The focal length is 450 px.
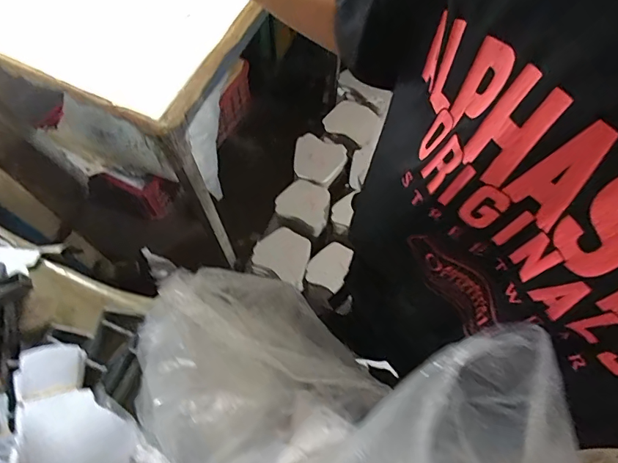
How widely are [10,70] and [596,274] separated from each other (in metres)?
0.807

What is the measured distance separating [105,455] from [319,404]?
9.32 inches

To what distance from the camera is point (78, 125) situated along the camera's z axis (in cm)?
123.6

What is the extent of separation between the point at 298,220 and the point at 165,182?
434 mm

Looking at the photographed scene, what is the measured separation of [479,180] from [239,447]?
15.13 inches

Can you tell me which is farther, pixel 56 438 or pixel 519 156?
pixel 56 438

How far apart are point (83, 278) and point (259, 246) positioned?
63.8 cm

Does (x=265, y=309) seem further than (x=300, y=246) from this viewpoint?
No

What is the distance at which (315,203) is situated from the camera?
1314 mm

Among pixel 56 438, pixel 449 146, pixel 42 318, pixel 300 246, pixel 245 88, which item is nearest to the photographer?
pixel 449 146

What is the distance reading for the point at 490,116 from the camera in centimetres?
25.0

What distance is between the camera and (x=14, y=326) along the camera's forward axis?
1.956ft

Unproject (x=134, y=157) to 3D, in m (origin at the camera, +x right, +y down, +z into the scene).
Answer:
(-0.507, -0.215, 1.297)

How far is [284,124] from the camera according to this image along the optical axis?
1.745 meters

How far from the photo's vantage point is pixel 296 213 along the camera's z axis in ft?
4.287

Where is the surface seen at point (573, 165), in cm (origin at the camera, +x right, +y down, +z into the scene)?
(13.0, -3.2, 21.9)

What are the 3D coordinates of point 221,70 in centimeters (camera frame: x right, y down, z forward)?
(-14.1, -26.0, 72.0)

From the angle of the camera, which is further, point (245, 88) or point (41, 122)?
point (245, 88)

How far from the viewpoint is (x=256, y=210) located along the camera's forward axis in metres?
1.684

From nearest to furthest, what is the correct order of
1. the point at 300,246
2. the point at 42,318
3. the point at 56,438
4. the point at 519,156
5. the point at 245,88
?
the point at 519,156
the point at 56,438
the point at 42,318
the point at 300,246
the point at 245,88

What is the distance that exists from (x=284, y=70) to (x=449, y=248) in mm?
1547

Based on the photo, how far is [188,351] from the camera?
0.488 metres

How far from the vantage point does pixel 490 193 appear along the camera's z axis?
0.263 metres
